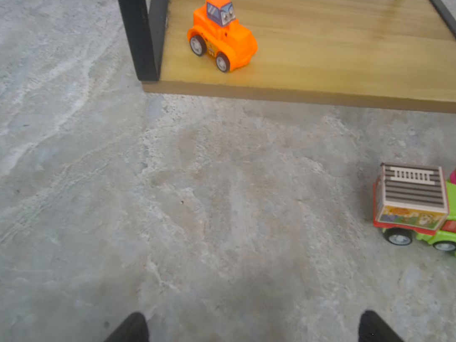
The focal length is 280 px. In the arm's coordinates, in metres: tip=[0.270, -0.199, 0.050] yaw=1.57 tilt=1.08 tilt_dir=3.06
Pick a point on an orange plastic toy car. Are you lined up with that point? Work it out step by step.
Orange plastic toy car: at (219, 35)
Spot straight below the gripper: (237, 339)
Offset right in the image ≈ -0.020 m
Offset up in the image ≈ 0.160 m
Image right, in the arm's axes = (cos(yaw), sin(yaw)) = (cos(1.57), sin(1.57)) = (0.001, 1.000)
Image up, in the arm's axes = (-sin(yaw), cos(yaw)) = (-1.000, 0.001)
Move = offset right × image right + offset up × image up = -0.020 × (0.001, 1.000) + 0.160 × (-1.000, 0.001) = (-0.160, -0.020) m
Goal = tip + move = (0.270, -0.199) + (-0.160, -0.020) = (0.110, -0.219) m
Distance to move = √((-0.160)² + (-0.020)²) = 0.161 m
Lined up (within 0.02 m)? 0.161 ≥ 0.02, so no
